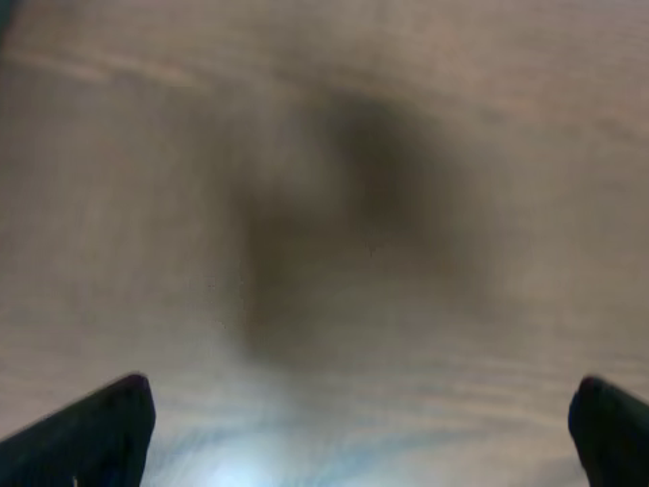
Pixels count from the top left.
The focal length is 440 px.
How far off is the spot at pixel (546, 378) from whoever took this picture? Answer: 0.239 m
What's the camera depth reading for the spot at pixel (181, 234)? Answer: 0.250 m
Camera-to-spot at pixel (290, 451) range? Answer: 0.228 m
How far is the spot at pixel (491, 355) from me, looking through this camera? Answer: 0.241 m
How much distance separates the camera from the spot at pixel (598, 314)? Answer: 0.248 m
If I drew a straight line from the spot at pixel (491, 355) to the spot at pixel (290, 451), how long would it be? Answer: 0.121 m
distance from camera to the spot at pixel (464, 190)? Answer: 0.261 m
